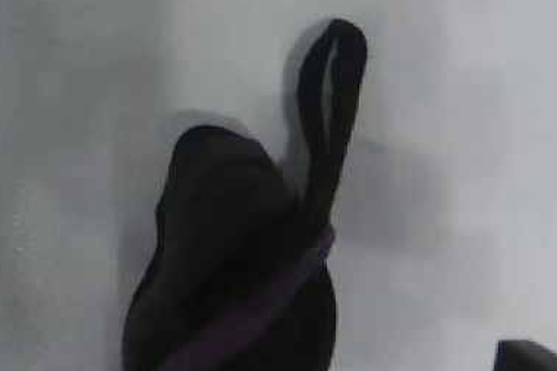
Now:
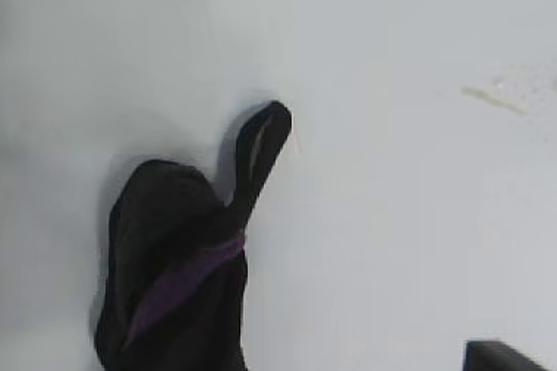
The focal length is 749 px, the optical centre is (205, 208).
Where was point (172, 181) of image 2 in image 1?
[208, 169]
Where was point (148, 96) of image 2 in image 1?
[190, 42]
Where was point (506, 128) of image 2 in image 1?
out of view
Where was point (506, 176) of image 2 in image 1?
out of view
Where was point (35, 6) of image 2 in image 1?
out of view
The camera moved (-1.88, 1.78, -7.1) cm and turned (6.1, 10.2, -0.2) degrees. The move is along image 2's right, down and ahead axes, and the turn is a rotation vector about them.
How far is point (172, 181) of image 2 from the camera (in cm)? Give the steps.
Match in image 1: (208, 169)
Lens distortion: small
With the camera's turn undone = (208, 169) rotated by (-6.1, -10.2, 0.2) degrees = (73, 249)
Shift in x = 73 − 172 = -99 px
Pixels from centre = 73 − 205 = -132 px
Depth = (focal length × move right − pixels from centre × move ahead) / shift = (749 × (-1.88) − (-132) × (-7.1)) / (-99) = (-1408.12 − 937.2) / (-99) = -2345.32 / (-99) = 23.7 cm
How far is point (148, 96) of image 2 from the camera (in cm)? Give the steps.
Match in image 1: (190, 42)
Lens distortion: small
With the camera's turn undone = (190, 42) rotated by (-6.1, -10.2, 0.2) degrees = (57, 122)
Shift in x = 57 − 148 = -91 px
Pixels from centre = 57 − 205 = -148 px
Depth = (focal length × move right − pixels from centre × move ahead) / shift = (749 × (-1.88) − (-148) × (-7.1)) / (-91) = (-1408.12 − 1050.8) / (-91) = -2458.92 / (-91) = 27.0 cm
